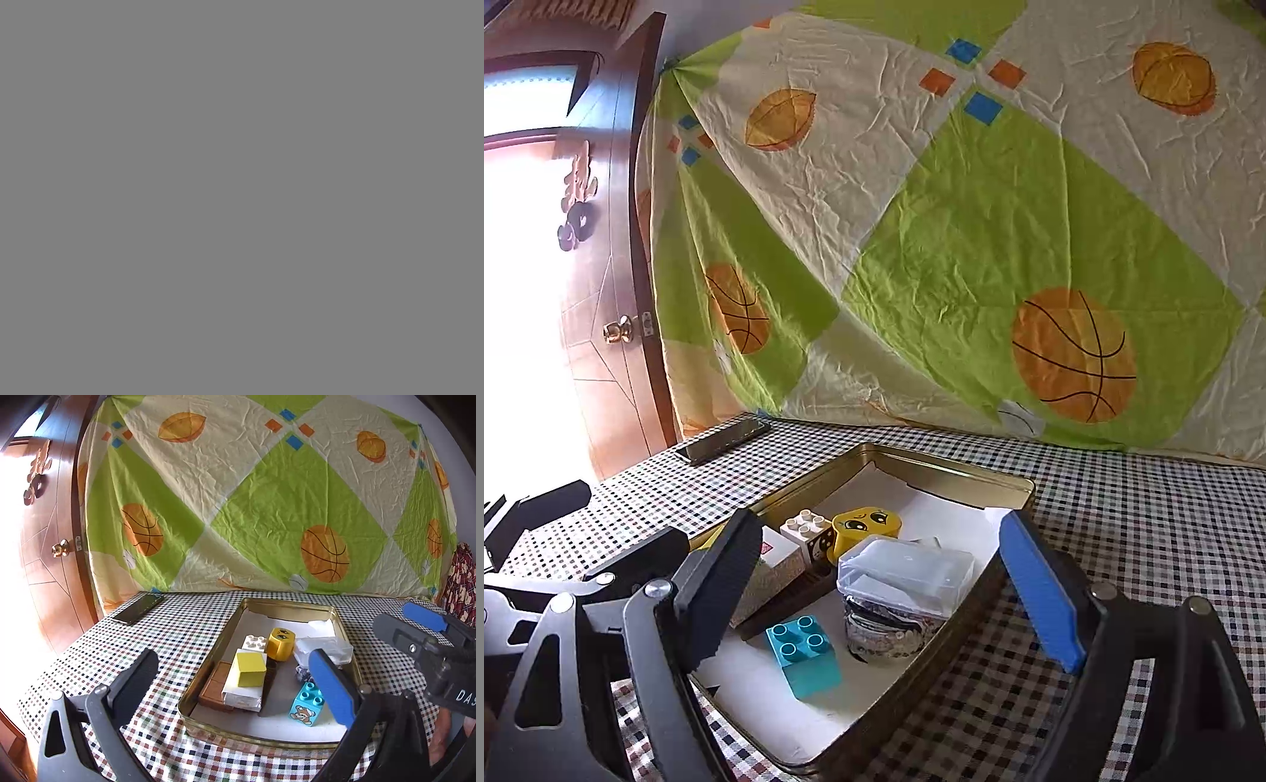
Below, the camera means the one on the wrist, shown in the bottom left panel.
Operator: Checking: how far is the big crinkly cloth at pixel (x=267, y=499) from my camera right now?
Robot: 39.5 cm
Operator: Which object has the greater depth, the white studded brick at pixel (x=254, y=642) or the flat black phone at pixel (x=138, y=609)?
Robot: the flat black phone
Operator: Determine the additional camera distance of pixel (x=186, y=576) over the small-checked tablecloth at pixel (x=185, y=633).
Robot: 15.2 cm
Operator: Range to pixel (x=210, y=630)?
Robot: 36.4 cm
Operator: what depth is the brown bar at pixel (x=213, y=688) at
Robot: 19.8 cm
Operator: How far is the shallow gold metal tray at pixel (x=208, y=672) from where the picture was taken?
Robot: 22.2 cm
Operator: ok so the yellow cube at pixel (x=249, y=668) and pixel (x=287, y=449), which one is further away from the camera in this shot
Robot: pixel (x=287, y=449)
